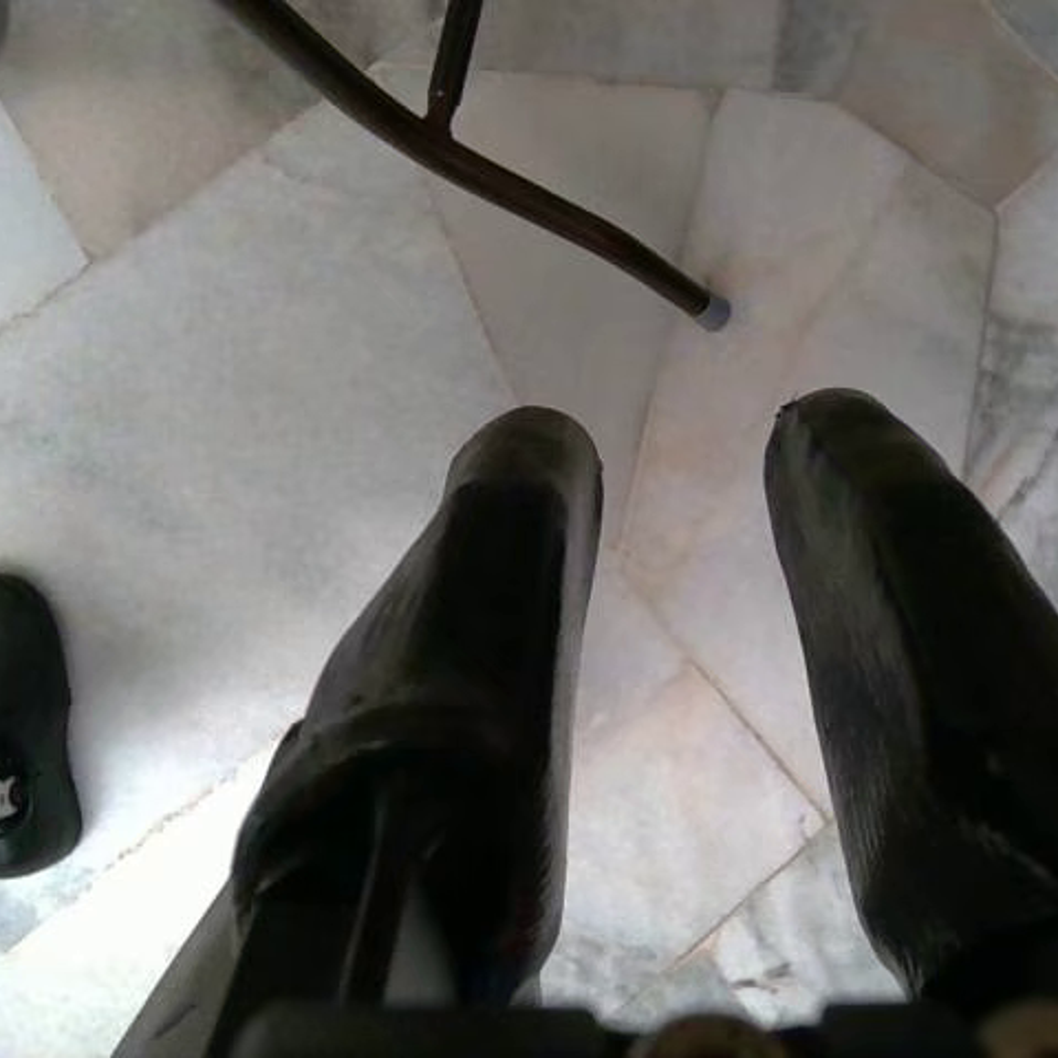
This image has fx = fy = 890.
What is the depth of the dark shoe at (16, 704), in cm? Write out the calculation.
Physical span ≈ 19.3 cm
Opposite edges: (16, 576), (16, 876)
Span in the image = 876 − 576 = 300 px
Distance = focal length × physical span ÷ span in the image = 890 × 19.3 ÷ 300 = 57.3 cm
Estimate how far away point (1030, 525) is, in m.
0.68
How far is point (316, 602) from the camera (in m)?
0.62
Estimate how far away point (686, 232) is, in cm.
64.9
